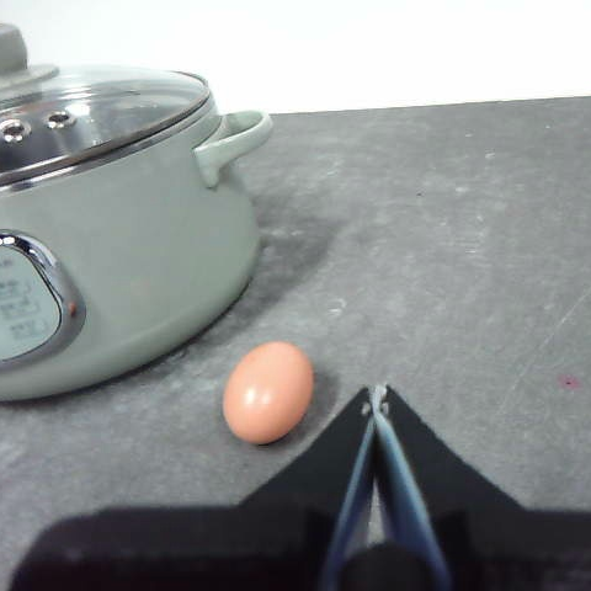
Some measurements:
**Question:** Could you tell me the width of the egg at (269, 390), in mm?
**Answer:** About 45 mm.

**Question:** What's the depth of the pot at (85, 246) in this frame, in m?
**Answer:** About 0.284 m.

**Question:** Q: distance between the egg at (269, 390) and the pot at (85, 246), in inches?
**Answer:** About 4.7 in.

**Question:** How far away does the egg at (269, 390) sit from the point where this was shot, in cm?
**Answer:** About 27.6 cm.

